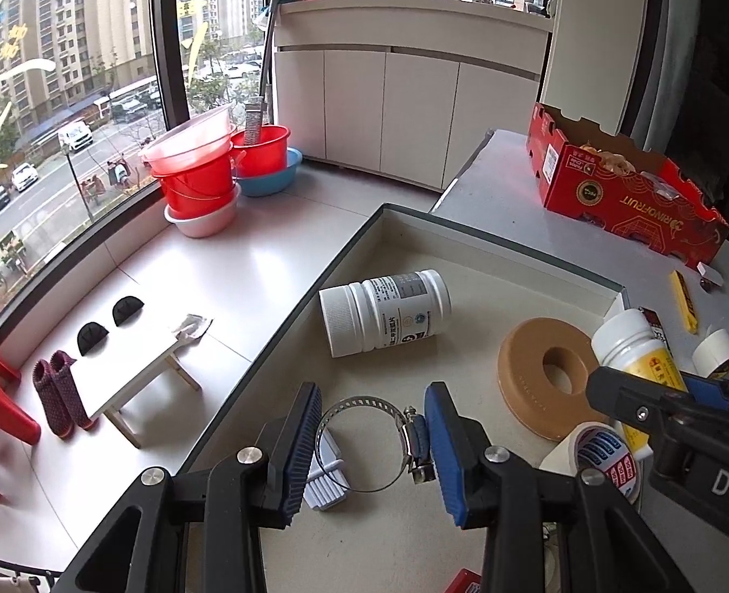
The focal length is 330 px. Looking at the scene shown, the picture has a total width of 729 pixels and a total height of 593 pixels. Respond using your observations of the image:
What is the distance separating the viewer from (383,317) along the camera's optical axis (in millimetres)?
174

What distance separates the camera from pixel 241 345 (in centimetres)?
84.6

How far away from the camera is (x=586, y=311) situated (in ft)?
0.734

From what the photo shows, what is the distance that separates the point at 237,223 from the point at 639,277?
128.3 centimetres

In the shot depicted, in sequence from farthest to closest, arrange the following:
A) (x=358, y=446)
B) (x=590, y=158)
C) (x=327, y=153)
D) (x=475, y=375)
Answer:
(x=327, y=153), (x=590, y=158), (x=475, y=375), (x=358, y=446)

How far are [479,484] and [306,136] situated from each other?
162.6 cm

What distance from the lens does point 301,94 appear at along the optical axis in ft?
4.227

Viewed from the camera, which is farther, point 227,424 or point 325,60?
point 325,60

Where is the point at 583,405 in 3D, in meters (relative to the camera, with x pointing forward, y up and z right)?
(0.150, -0.060, 0.123)

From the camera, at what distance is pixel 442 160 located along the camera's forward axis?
1.204 m

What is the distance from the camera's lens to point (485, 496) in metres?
0.064

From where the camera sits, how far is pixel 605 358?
0.116 metres

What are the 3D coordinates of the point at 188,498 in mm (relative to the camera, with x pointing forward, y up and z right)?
(63, -50, -44)

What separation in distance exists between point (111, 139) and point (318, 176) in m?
0.966

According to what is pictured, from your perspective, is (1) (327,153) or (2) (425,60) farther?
(1) (327,153)

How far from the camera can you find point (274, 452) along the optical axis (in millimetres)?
78

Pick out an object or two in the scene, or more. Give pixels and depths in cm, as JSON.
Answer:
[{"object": "tray", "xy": [489, 242], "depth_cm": 23.3}, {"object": "metal hose clamp", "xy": [367, 443], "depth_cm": 15.5}]

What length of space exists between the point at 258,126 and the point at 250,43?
1.548 ft
